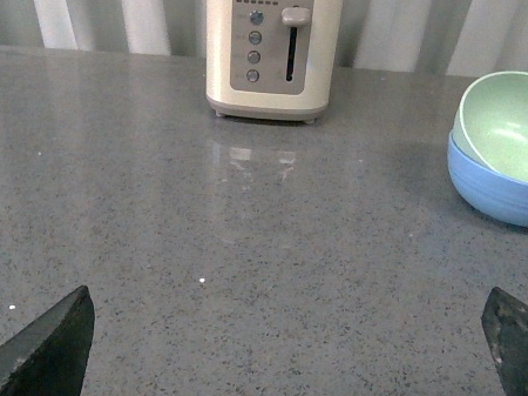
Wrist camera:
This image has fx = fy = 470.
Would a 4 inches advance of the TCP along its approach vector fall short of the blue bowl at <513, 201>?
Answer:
yes
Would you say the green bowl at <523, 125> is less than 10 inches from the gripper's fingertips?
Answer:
no
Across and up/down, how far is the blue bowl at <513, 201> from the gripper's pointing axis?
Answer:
The alignment correction needed for the blue bowl at <513, 201> in the end effector's frame is 8.1 inches right and 4.3 inches down.
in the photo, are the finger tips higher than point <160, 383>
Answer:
Yes.
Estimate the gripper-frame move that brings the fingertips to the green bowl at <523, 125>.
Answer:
Go 10.4 inches right, 3.4 inches down and 13.6 inches forward.
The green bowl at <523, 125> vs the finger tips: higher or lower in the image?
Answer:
The green bowl at <523, 125> is higher in the image.
